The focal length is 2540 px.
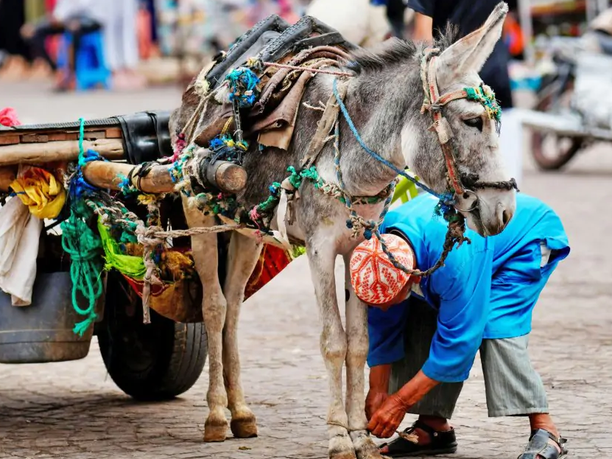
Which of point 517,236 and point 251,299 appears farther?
point 251,299

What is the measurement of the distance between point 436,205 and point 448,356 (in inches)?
23.4

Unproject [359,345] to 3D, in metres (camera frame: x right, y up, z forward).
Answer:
(0.21, -0.45, 9.86)

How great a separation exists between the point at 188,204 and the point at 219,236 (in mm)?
1036

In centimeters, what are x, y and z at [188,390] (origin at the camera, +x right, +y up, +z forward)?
(-61, -83, 1314)

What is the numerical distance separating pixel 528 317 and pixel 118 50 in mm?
34336

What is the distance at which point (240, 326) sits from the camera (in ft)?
52.5

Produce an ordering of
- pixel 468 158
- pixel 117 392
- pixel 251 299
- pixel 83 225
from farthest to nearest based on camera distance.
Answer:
pixel 251 299, pixel 117 392, pixel 83 225, pixel 468 158

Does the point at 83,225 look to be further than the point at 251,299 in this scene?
No

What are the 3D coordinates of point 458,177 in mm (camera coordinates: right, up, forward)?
(537, 182, 8943)

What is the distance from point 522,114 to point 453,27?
1883 cm

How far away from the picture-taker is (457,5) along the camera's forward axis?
45.9ft

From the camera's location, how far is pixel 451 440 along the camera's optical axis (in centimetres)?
1052

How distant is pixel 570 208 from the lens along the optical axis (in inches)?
957

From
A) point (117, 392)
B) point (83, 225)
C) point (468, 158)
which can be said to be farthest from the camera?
point (117, 392)

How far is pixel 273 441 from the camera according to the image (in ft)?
36.1

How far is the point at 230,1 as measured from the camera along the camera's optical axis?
4224 centimetres

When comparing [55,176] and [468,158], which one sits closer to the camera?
[468,158]

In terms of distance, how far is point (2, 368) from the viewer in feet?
47.3

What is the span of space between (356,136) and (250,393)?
347 centimetres

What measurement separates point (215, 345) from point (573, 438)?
5.47 feet

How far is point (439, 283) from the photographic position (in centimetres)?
958

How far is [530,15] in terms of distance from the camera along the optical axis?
4133 cm
